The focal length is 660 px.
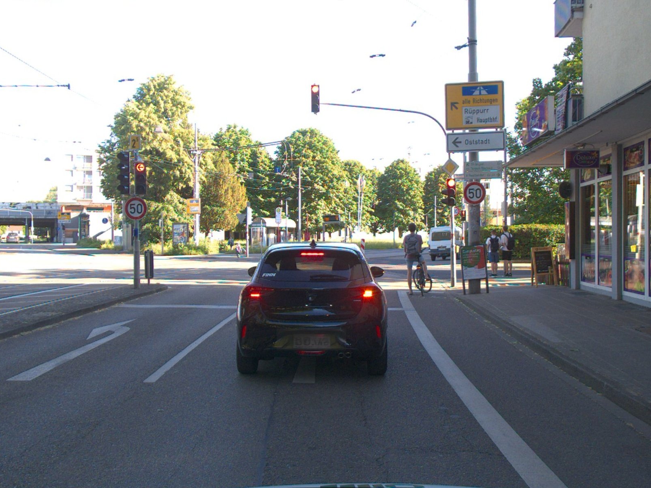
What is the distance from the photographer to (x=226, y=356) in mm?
8413

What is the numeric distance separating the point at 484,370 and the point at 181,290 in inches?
481

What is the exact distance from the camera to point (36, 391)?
644 cm

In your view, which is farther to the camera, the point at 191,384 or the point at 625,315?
the point at 625,315

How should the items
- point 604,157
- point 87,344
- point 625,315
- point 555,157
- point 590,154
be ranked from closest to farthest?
point 87,344 < point 625,315 < point 590,154 < point 604,157 < point 555,157

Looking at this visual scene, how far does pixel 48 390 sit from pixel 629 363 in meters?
6.16

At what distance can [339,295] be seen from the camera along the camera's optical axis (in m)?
6.92

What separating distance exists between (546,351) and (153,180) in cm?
5682

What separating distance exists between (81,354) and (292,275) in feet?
10.8

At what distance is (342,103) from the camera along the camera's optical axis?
20.8 metres

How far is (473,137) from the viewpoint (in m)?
17.4

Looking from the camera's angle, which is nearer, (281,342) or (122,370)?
(281,342)

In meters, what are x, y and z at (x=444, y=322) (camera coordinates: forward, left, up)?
(11.85, -2.16, -1.35)

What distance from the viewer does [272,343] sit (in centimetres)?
705

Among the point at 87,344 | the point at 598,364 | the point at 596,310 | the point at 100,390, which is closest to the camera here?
the point at 100,390

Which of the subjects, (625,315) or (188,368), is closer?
(188,368)

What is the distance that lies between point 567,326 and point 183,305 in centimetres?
806

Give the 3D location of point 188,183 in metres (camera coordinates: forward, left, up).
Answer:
(65.20, 13.58, 5.69)

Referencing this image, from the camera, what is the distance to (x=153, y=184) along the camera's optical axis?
58.9 m

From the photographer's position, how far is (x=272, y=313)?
696cm

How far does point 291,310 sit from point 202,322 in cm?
527

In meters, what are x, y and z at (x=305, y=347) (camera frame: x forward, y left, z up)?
(6.87, 0.21, -1.03)

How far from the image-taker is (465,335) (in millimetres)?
10223
